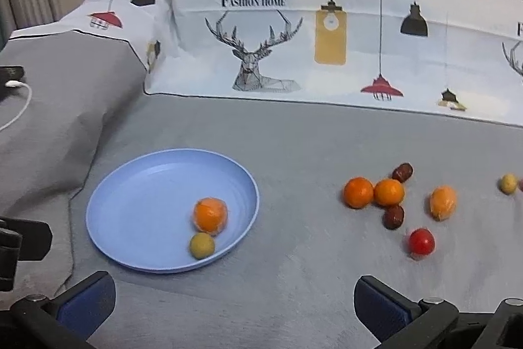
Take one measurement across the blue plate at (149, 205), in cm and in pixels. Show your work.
Actual size ≈ 19.6 cm
Edge pixels: (85, 211), (258, 211)
Size in the image = 258 - 85 = 173 px
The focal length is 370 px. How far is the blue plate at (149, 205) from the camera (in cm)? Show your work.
Distance = focal length × actual size / size in the image = 370 × 19.6 / 173 = 41.9 cm
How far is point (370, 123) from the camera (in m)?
0.551
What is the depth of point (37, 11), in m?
0.886
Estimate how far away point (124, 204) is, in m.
0.432
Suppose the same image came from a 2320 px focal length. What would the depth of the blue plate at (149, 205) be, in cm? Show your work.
Distance = focal length × actual size / size in the image = 2320 × 19.6 / 173 = 262.8 cm
